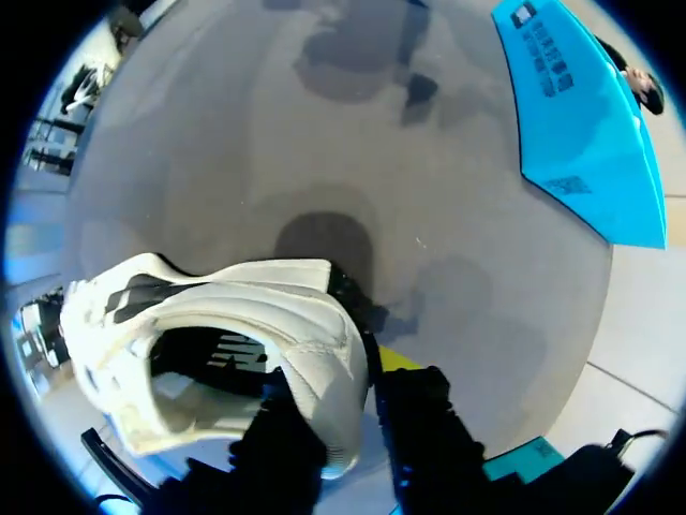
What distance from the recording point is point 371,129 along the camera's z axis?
0.150 m

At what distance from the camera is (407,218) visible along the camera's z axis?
16.1 centimetres

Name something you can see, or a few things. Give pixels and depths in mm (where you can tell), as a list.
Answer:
- shoe (214,312): 80 mm
- blue box (579,118)

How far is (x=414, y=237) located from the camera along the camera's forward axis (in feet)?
0.535

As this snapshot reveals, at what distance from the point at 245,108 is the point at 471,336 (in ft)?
0.909

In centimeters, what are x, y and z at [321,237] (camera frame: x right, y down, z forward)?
(-2.6, -1.8, 15.6)

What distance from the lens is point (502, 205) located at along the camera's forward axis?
0.169m

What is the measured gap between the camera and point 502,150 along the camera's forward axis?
164 millimetres

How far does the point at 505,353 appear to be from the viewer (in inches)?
7.42

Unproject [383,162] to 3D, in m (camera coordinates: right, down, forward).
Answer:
(0.019, -0.075, 0.154)

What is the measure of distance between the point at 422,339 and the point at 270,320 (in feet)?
0.436

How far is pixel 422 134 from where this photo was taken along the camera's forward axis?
6.09 inches

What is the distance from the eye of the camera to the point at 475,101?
0.511ft

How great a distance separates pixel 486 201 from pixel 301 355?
0.597 feet

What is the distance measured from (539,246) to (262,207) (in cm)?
26.2

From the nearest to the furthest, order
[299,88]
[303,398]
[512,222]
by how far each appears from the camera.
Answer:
1. [303,398]
2. [299,88]
3. [512,222]

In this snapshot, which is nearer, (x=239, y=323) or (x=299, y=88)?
(x=239, y=323)
